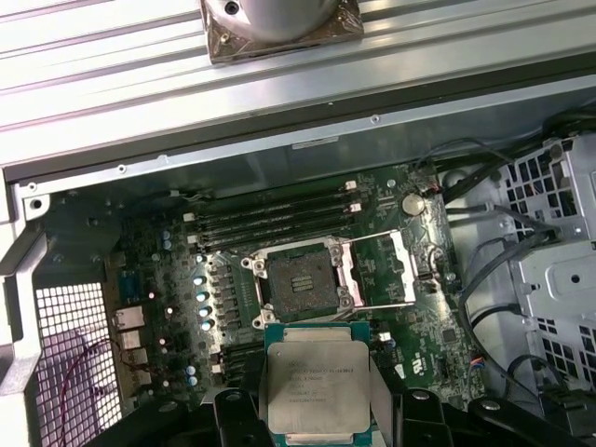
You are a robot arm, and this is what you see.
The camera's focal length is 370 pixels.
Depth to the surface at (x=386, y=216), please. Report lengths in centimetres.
The depth is 34.1 centimetres.

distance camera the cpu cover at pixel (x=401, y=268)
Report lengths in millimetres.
It's 337 millimetres away.

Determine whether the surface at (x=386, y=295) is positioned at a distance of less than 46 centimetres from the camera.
Yes.

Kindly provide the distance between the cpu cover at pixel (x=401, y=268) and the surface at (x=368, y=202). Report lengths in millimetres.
Somewhere around 68 millimetres.

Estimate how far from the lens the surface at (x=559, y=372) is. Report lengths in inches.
12.5 inches or so.

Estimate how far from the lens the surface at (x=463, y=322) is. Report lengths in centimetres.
The camera is 32.8 centimetres from the surface at (x=463, y=322).

